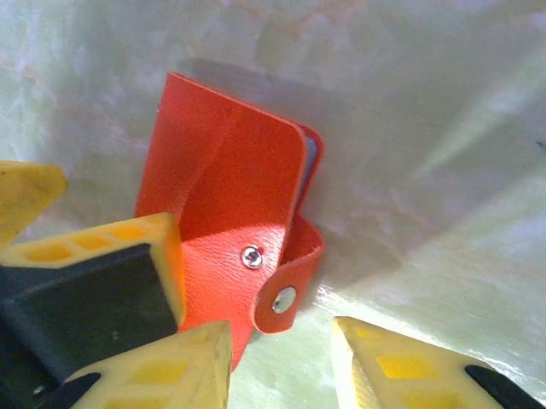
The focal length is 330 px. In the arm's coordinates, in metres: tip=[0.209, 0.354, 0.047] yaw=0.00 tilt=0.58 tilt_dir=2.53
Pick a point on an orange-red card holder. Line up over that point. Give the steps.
Orange-red card holder: pixel (226, 175)
Where the gripper would land: (326, 292)
Error right in the picture: about -0.030 m
Error up in the picture: about 0.045 m
Picture right, in the arm's axes = (cos(yaw), sin(yaw)) = (cos(0.00), sin(0.00)) = (1.000, 0.000)
Picture up, in the arm's axes = (-sin(yaw), cos(yaw)) = (0.000, 1.000)
Move = error right * picture right + error up * picture up = -0.030 * (1.000, 0.000) + 0.045 * (0.000, 1.000) = (-0.030, 0.045) m
Target = tip + move = (0.209, 0.354) + (-0.030, 0.045) = (0.179, 0.399) m
Length of the move = sqrt((-0.030)^2 + 0.045^2) = 0.054 m
Lined up before the move (within 0.02 m)? 0.054 >= 0.02, so no
